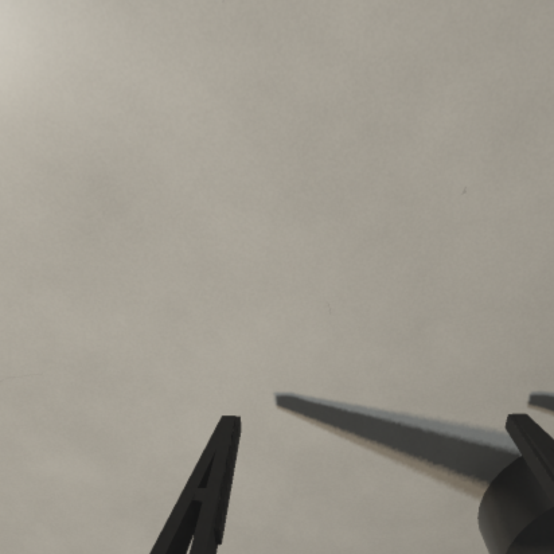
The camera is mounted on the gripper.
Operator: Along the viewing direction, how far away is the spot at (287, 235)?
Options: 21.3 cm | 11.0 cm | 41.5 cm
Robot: 11.0 cm
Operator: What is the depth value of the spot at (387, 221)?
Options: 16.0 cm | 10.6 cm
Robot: 10.6 cm
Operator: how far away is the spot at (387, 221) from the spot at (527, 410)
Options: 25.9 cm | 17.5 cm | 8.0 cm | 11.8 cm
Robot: 8.0 cm
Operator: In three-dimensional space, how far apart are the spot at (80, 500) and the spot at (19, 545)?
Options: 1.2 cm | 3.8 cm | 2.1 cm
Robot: 3.8 cm
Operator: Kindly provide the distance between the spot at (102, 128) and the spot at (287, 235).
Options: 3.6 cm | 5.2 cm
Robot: 5.2 cm
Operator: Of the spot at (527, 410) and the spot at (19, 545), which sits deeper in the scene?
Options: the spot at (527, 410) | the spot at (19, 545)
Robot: the spot at (19, 545)
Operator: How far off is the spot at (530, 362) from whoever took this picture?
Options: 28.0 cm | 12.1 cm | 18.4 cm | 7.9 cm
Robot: 12.1 cm
